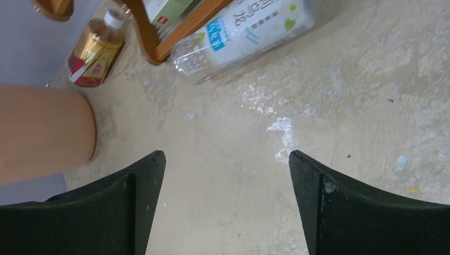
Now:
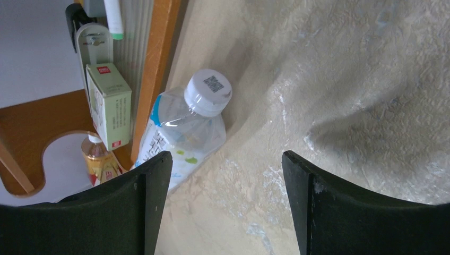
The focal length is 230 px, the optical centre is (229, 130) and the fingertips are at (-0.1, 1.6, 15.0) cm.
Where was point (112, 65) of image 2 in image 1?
out of view
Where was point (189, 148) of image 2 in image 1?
[302, 5]
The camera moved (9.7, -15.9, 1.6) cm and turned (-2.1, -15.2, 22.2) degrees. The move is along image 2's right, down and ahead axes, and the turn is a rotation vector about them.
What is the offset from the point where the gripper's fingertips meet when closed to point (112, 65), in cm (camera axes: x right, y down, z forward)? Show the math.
Match in image 1: out of view, so can't triangulate
Depth ≈ 28.1 cm
Right of the camera ≈ -14.5 cm
Down from the camera ≈ -8.1 cm
Offset = (right, down, depth) − fingertips = (-14.5, -8.1, 28.1) − (-0.1, 1.6, 15.0) = (-14.4, -9.7, 13.1) cm
Between the fingers? no
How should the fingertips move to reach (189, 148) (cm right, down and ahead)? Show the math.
Match in image 1: (302, 5)
Lens distortion: small
Without the rotation = (302, 5) rotated by (2.1, 15.2, -22.2) degrees = (313, -52)
Parallax in y = -52 − 148 = -200 px
Pixels from centre = -52 − 130 = -182 px
Depth = (focal length × move down − pixels from centre × move ahead) ÷ parallax = (230 × (-15.9) − (-182) × 1.6) ÷ (-200) = (-3657 − (-291.2)) ÷ (-200) = -3365.8 ÷ (-200) = 16.8 cm
Right of the camera = (x − centre x) × depth ÷ focal length = (189 − 229) × 16.8 ÷ 230 = -2.9 cm
Down from the camera = (y − centre y) × depth ÷ focal length = (148 − 130) × 16.8 ÷ 230 = 1.3 cm
Offset = (right, down, depth) − fingertips = (-2.9, 1.3, 16.8) − (-0.1, 1.6, 15.0) = (-2.8, -0.3, 1.8) cm
Between the fingers? maybe
